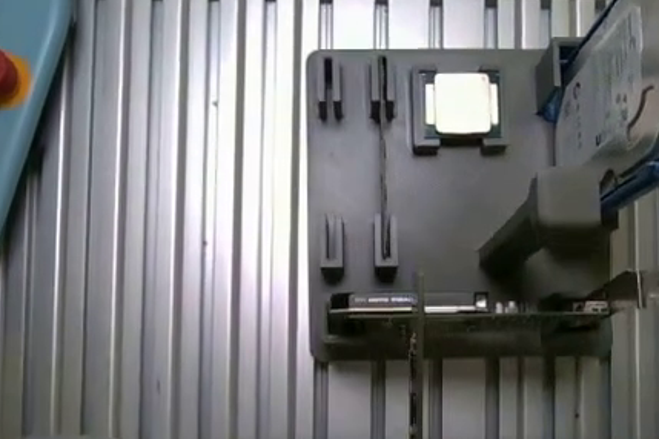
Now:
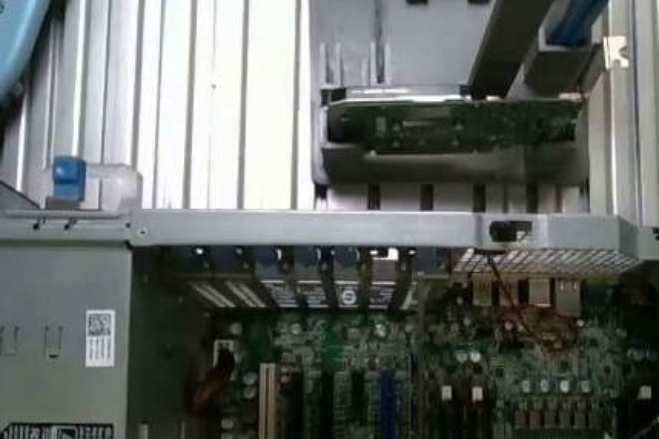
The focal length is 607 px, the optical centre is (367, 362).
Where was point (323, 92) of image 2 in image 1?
[323, 273]
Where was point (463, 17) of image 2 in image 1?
[476, 174]
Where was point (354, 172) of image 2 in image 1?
[357, 351]
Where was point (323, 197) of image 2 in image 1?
[323, 369]
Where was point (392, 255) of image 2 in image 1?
out of view
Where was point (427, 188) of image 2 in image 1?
[436, 363]
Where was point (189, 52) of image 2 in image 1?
[177, 213]
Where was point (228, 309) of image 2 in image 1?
out of view
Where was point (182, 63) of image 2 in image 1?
[169, 225]
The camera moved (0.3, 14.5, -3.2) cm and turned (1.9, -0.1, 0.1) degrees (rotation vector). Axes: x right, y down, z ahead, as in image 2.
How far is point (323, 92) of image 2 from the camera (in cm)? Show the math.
Match in image 1: (323, 273)
Lens distortion: small
Without the rotation = (323, 273) rotated by (-1.9, 0.1, -0.1) degrees = (324, 294)
Shift in y = 294 − 92 = 202 px
Pixels from centre = 294 − 362 = -68 px
Depth = (focal length × move down − pixels from centre × move ahead) / shift = (607 × 14.5 − (-68) × (-3.2)) / 202 = (8801.5 − 217.6) / 202 = 8583.9 / 202 = 42.5 cm
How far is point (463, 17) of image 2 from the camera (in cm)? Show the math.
Match in image 1: (476, 174)
Lens distortion: small
Without the rotation = (476, 174) rotated by (-1.9, 0.1, -0.1) degrees = (476, 196)
Shift in y = 196 − 17 = 179 px
Pixels from centre = 196 − 362 = -166 px
Depth = (focal length × move down − pixels from centre × move ahead) / shift = (607 × 14.5 − (-166) × (-3.2)) / 179 = (8801.5 − 531.2) / 179 = 8270.3 / 179 = 46.2 cm
